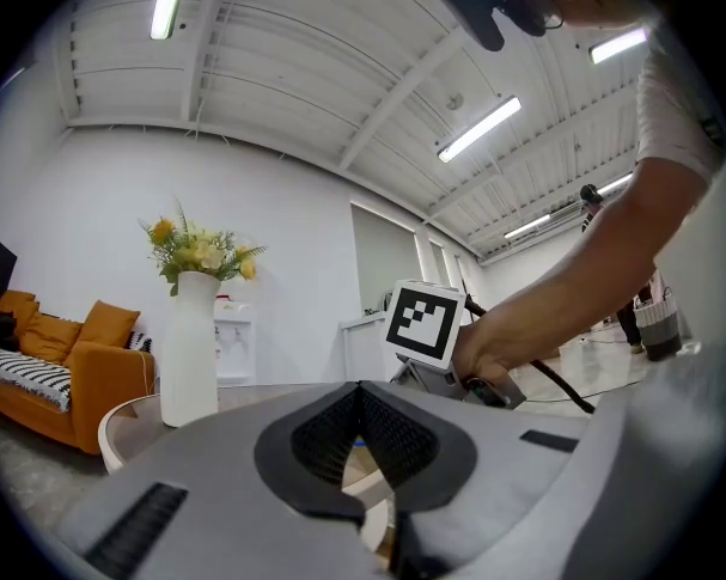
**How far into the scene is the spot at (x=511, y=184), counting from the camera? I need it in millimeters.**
2585 mm.

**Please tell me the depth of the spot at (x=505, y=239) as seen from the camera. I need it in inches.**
170.9 in.

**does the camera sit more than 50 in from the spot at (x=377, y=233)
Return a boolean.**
True

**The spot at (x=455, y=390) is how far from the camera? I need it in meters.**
0.131 m.

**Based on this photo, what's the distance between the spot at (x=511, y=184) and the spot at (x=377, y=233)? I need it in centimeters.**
285.6 cm.

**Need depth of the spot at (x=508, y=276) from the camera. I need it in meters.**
4.358 m.

